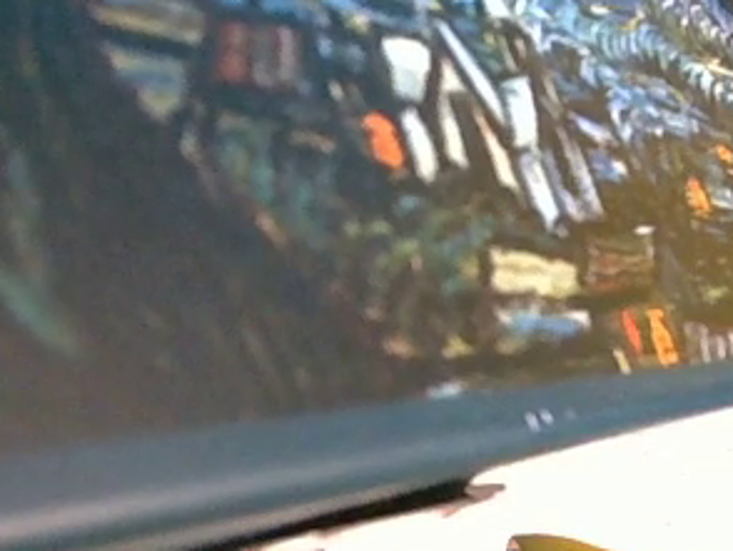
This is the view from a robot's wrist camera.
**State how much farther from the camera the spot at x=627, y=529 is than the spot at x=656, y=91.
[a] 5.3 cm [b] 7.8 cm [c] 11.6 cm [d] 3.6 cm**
c

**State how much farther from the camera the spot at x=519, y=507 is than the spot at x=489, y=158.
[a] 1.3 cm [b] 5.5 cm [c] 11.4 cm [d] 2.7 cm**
c

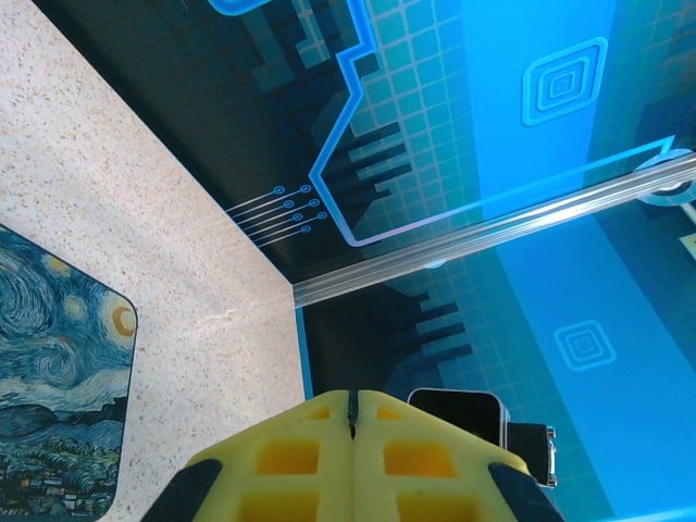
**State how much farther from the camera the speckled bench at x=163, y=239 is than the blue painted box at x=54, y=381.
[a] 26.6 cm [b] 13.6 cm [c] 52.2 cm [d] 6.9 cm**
a

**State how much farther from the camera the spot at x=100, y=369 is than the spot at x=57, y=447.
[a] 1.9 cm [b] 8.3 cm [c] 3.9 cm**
c

